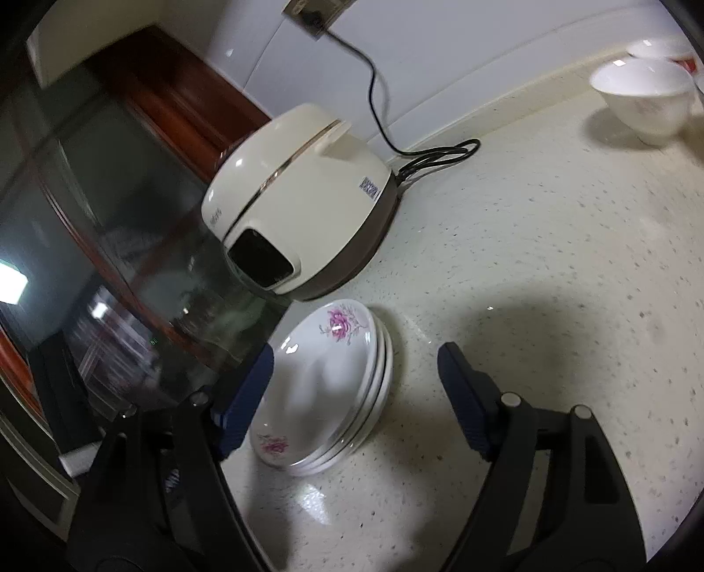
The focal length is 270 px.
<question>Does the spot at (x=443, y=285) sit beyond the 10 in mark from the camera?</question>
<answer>No</answer>
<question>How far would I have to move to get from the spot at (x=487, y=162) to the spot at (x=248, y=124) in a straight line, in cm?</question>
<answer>Around 49.6 cm</answer>
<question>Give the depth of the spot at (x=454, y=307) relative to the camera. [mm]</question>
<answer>Around 174 mm</answer>
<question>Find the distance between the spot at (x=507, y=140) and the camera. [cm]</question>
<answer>Around 25.7 cm</answer>
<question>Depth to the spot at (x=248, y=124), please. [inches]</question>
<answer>Around 19.2 in</answer>
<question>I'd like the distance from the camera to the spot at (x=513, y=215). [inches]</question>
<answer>Around 7.1 in</answer>
